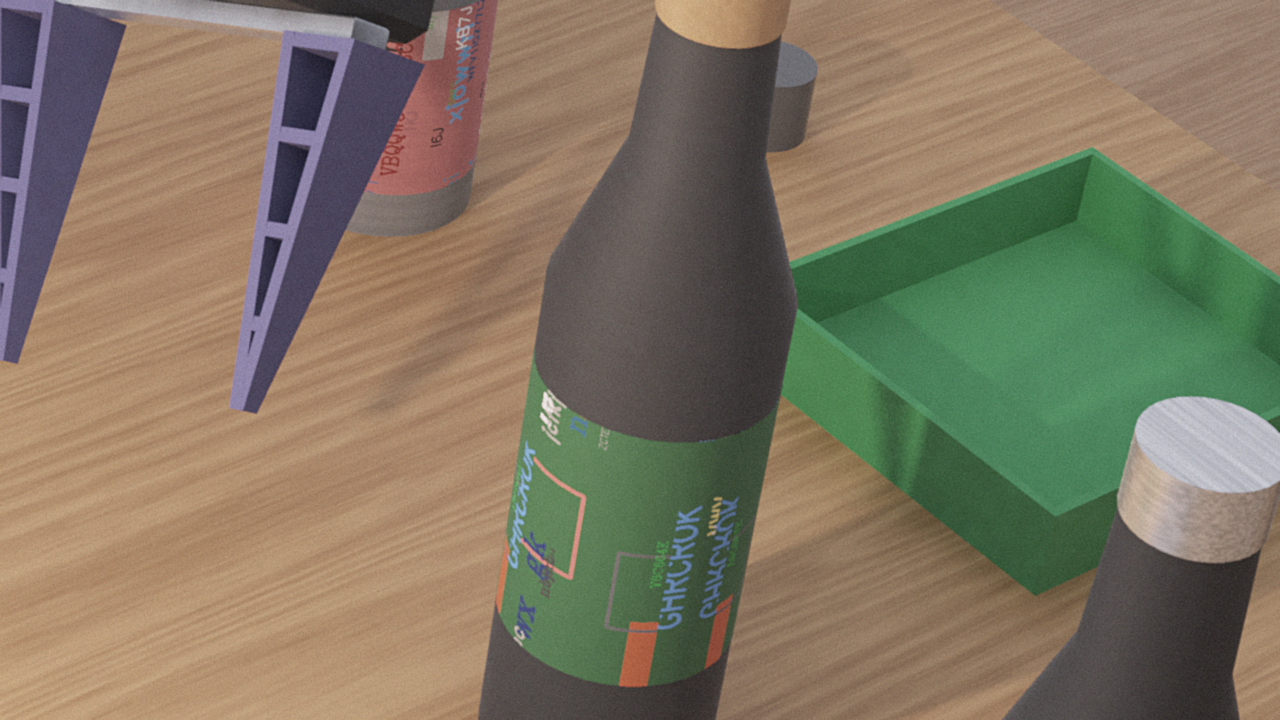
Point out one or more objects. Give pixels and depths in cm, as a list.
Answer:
- tray (1028,351): 119.8 cm

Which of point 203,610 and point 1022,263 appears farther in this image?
point 1022,263

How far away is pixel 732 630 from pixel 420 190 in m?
0.239

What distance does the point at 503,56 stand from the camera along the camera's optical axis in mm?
1296

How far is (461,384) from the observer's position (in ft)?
3.774

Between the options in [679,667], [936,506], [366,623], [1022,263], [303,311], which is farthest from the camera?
[1022,263]

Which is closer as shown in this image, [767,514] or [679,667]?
[679,667]

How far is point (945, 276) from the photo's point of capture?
1.224 meters

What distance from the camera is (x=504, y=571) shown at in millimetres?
1001

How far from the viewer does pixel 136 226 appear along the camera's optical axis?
3.907 ft

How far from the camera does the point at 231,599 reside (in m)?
1.060

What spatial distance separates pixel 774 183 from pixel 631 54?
0.262 feet

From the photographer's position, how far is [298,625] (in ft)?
3.462

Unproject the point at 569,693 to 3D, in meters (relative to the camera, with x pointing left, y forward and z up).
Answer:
(0.017, 0.996, -0.082)

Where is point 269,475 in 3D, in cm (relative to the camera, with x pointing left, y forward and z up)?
(10.1, 110.4, -3.1)

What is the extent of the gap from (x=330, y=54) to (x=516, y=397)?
24.0cm

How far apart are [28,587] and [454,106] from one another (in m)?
0.216

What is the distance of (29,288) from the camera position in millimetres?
980
